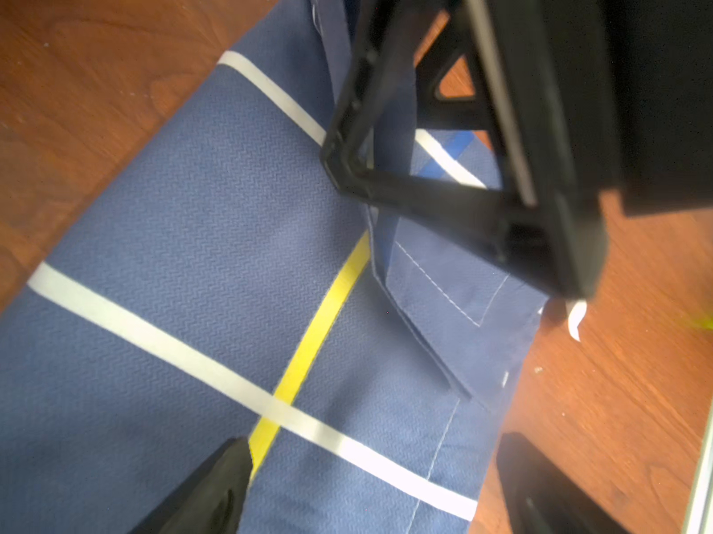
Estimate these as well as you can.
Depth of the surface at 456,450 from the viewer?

The depth is 15.2cm.

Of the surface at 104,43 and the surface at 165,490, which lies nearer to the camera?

The surface at 165,490, I think.

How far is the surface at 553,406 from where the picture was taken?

I'd say 17.3cm.

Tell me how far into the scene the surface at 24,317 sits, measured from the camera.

Looks like 12.0cm.

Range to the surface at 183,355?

About 12.9cm.

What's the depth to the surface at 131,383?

Somewhere near 12.4cm.

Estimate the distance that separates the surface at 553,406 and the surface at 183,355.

Close to 20.1cm.

